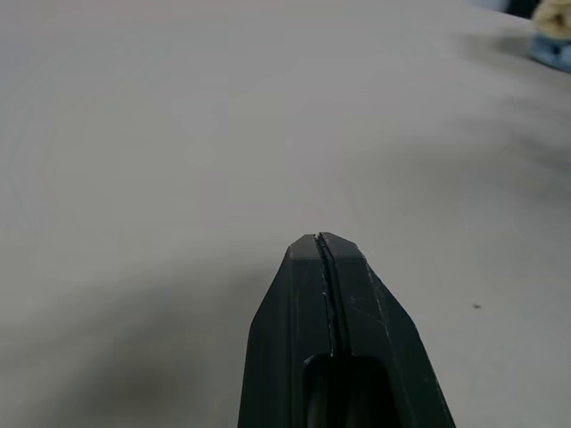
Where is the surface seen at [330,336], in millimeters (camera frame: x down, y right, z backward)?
(21, 8, -61)

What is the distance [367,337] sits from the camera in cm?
6.0

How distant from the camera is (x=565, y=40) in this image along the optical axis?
1.217 feet

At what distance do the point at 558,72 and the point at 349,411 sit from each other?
0.471 m

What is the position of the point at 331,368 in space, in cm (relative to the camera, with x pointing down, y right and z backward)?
(2.6, 0.8, -5.9)

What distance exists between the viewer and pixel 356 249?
81 mm

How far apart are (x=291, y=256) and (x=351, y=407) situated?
0.031 m

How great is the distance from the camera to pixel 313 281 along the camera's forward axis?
0.229 feet

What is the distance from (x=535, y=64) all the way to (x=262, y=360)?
48.7cm

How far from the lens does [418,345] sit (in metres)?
0.061

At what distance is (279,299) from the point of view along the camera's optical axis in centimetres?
6.9

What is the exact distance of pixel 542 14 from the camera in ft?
1.219

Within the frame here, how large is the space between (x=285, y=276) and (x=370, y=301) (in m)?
0.018

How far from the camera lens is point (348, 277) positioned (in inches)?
2.77

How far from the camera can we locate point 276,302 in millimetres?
68

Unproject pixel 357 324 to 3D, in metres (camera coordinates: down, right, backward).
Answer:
(0.019, 0.013, -0.062)
